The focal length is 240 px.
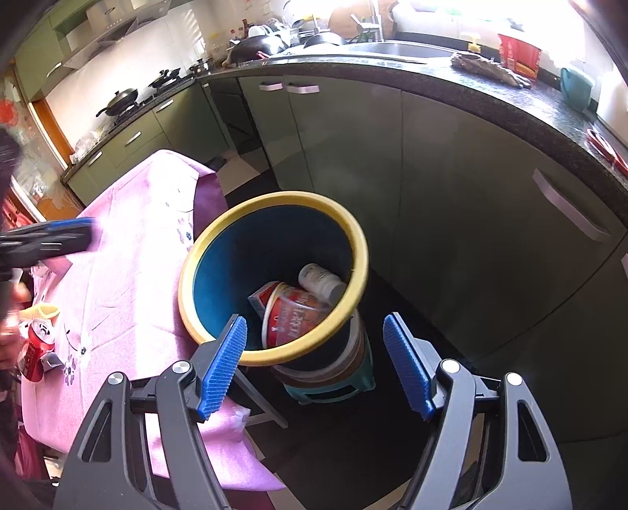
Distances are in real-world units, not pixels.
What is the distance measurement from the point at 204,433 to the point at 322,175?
756 mm

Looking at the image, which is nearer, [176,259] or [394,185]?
[176,259]

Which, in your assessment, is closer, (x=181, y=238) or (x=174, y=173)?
(x=181, y=238)

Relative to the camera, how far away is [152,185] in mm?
363

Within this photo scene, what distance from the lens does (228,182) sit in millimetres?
1560

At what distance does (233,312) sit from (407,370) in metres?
0.34

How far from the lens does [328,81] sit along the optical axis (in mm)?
426

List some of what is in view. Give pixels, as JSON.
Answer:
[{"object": "dark speckled worktop", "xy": [510, 106]}, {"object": "can", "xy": [35, 347]}]

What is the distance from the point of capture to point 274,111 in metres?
0.74

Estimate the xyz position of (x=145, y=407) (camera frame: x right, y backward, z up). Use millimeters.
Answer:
(-58, -57, -52)

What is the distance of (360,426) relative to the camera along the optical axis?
0.65 metres

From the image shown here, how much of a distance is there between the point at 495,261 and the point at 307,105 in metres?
0.58

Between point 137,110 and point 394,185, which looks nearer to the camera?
point 394,185

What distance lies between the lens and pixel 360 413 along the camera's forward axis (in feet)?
2.23

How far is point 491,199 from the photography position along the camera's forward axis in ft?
0.96

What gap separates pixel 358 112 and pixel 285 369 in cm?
54.3

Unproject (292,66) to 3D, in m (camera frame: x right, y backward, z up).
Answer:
(-0.048, -0.467, 0.488)

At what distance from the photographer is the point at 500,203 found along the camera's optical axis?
0.28 meters
